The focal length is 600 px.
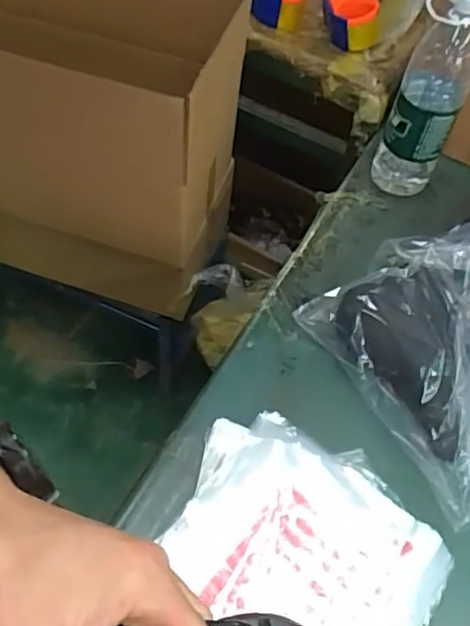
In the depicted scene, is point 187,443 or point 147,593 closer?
point 147,593

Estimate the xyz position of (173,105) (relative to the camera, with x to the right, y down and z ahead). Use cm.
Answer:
(-8.3, -27.4, 80.4)

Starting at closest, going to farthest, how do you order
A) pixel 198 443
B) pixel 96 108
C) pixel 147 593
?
pixel 147 593 → pixel 198 443 → pixel 96 108

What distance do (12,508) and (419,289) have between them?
2.277 feet

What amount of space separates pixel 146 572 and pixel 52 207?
3.021 ft

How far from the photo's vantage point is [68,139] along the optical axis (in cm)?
90.8

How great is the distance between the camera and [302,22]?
3.822 feet

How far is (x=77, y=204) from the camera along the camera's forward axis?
1.023 m

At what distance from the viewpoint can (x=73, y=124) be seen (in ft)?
2.891

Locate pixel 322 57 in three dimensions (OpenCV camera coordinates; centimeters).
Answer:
(15.9, -46.7, 112.8)

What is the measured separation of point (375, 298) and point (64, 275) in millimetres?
686

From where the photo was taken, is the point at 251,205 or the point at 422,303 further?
the point at 251,205

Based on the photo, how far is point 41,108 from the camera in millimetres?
872

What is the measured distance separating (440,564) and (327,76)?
0.851 metres

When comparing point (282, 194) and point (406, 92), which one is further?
point (282, 194)

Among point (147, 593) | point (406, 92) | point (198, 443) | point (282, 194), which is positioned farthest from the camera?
point (282, 194)

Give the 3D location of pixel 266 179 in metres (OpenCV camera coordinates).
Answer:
(0.094, -0.399, 1.823)

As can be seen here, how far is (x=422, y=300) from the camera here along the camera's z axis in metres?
0.827

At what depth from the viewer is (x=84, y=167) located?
0.947 metres

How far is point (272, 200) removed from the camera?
5.999 feet

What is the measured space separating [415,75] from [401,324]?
16.46 inches

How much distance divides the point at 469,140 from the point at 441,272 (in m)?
0.365

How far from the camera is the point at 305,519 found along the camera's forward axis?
70.9 centimetres
